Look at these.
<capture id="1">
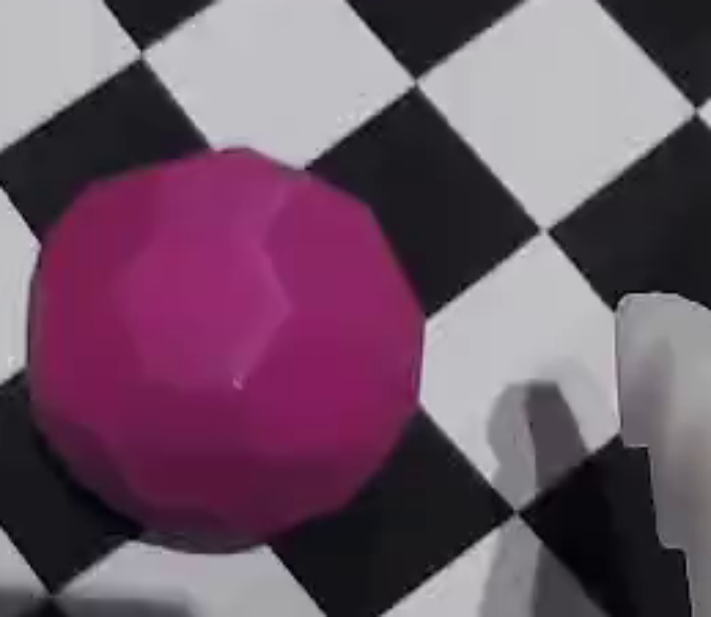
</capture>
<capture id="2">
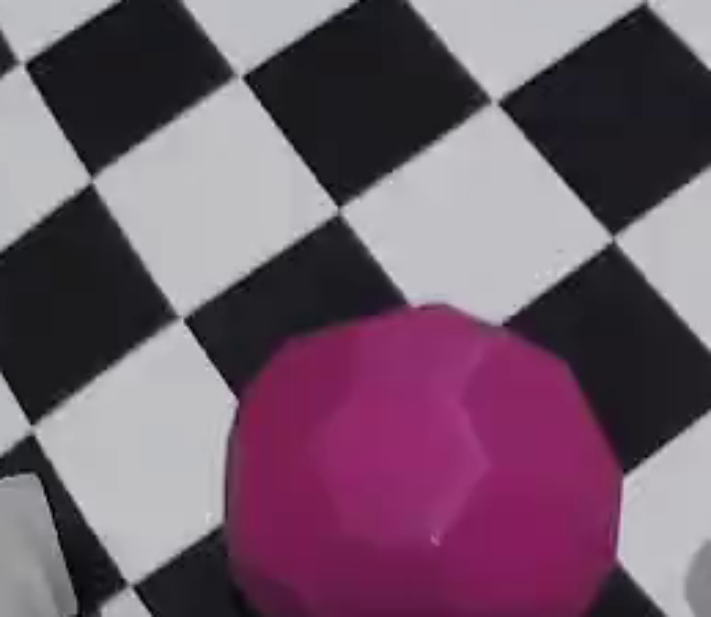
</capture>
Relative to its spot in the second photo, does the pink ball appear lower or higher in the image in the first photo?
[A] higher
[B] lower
A
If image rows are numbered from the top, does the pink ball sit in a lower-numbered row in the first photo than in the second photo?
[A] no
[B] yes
B
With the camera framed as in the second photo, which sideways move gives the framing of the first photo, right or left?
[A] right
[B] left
A
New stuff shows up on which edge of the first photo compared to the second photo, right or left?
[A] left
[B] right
B
